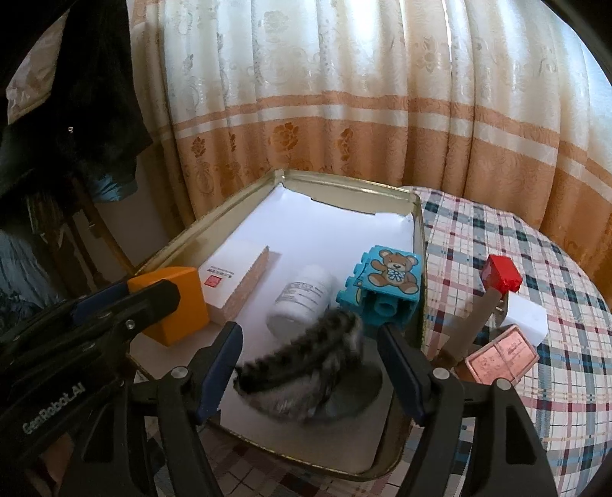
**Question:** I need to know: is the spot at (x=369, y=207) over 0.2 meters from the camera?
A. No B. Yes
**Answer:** B

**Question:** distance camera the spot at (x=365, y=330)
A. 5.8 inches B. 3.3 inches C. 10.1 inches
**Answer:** A

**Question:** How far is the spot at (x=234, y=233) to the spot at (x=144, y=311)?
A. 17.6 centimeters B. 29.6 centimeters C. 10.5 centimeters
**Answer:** A

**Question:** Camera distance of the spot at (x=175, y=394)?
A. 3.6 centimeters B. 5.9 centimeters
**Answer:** B

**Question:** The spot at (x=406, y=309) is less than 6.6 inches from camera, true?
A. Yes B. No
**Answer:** A

